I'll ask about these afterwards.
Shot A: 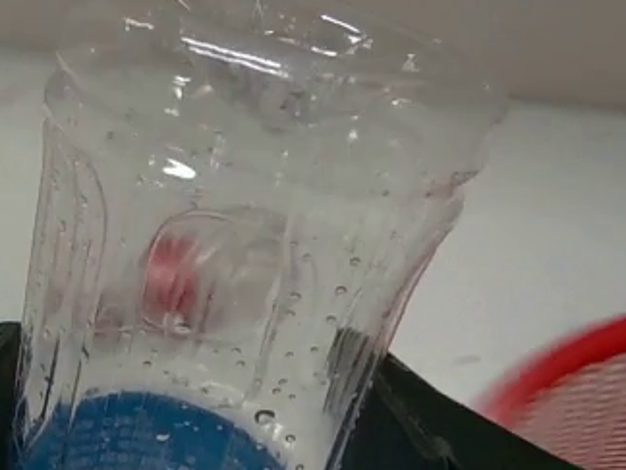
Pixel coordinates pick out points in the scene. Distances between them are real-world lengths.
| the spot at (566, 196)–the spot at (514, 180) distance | 40 millimeters |
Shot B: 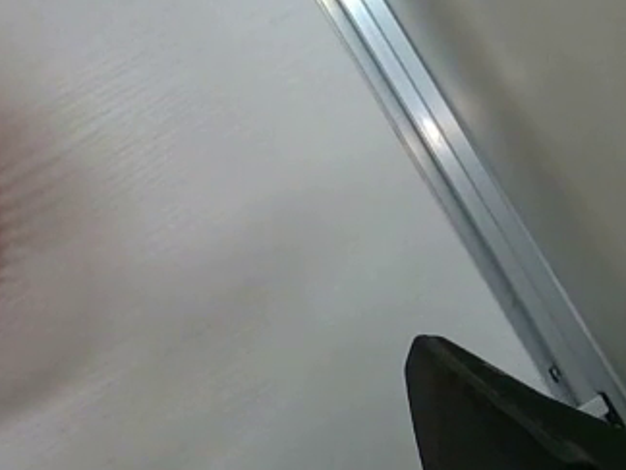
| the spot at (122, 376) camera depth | 369 millimeters |
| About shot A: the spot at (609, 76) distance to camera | 595 millimeters |
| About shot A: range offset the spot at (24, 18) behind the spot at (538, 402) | 316 millimeters |
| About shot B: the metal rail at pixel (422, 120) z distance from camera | 410 millimeters |
